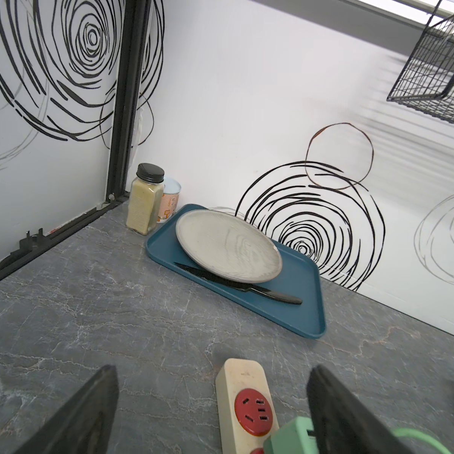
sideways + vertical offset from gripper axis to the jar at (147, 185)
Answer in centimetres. 10.6 centimetres left; 3.3 centimetres down
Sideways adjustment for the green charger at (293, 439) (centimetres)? 5.6 centimetres right
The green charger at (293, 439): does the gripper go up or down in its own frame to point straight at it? down
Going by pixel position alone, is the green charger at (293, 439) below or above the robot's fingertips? below
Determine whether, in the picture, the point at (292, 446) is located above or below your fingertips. below
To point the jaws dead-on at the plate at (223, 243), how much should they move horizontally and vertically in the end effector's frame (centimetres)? 1.6 centimetres right; 14.9 centimetres down
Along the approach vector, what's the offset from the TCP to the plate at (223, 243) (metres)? 0.353 metres
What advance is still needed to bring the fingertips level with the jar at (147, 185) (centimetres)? 32.4 centimetres
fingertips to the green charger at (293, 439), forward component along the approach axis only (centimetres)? 3.5 centimetres
